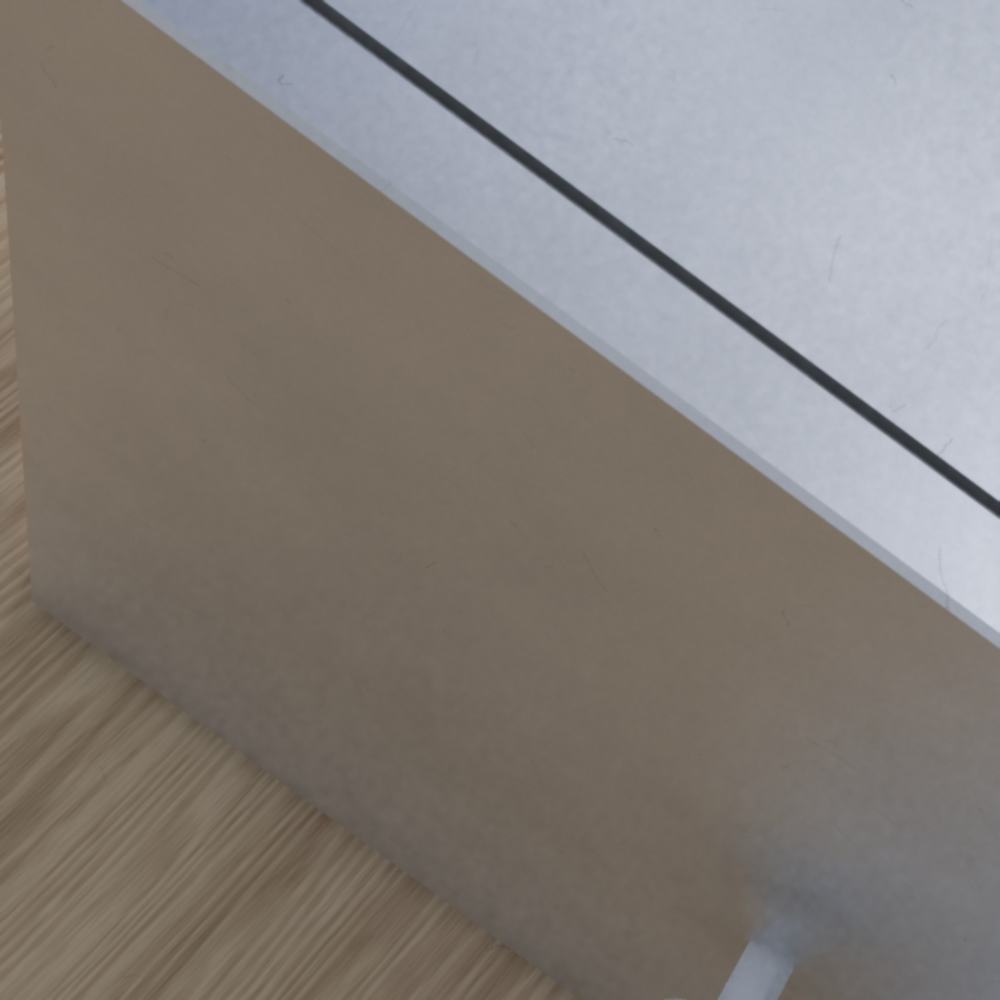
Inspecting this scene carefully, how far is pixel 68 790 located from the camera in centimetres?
43.0

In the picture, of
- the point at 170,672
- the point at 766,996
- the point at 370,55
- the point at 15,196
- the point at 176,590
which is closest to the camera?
the point at 370,55

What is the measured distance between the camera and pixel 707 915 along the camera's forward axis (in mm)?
314

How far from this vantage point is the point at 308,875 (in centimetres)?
44.0

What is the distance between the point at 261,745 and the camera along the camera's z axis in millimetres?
421

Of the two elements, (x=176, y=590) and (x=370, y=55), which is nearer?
(x=370, y=55)

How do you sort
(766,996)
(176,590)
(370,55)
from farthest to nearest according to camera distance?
(176,590) > (766,996) > (370,55)

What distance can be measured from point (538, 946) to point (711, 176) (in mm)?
287

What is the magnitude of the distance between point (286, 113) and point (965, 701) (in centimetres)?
10.4

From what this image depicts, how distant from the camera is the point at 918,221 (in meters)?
0.19

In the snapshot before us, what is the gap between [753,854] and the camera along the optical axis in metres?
0.27

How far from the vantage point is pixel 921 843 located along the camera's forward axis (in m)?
0.23

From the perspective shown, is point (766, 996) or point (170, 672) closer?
point (766, 996)

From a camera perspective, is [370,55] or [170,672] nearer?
[370,55]

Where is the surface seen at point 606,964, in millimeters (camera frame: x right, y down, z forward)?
(27, 117, 395)

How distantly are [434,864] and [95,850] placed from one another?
9.4cm

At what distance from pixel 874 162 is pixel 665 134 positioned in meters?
0.03

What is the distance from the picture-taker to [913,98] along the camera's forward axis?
0.638 ft

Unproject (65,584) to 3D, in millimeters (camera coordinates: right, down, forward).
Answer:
(-112, 22, 403)

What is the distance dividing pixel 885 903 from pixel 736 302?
0.12 meters

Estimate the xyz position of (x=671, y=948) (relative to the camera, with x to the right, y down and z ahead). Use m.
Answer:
(0.038, 0.100, 0.348)

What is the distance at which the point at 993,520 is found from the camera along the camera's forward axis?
0.18 metres

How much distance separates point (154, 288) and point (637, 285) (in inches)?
3.27
